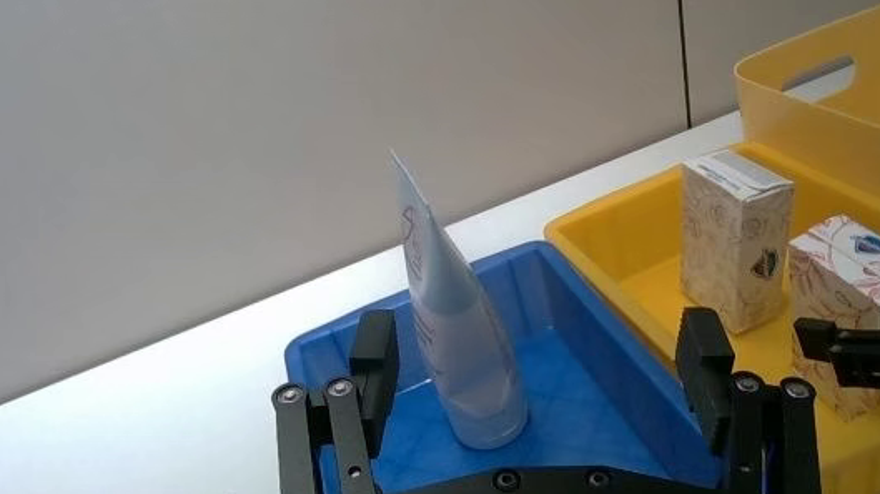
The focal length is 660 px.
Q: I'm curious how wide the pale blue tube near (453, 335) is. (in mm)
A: It's about 38 mm across.
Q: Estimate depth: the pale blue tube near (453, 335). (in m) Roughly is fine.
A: 0.32 m from the camera.
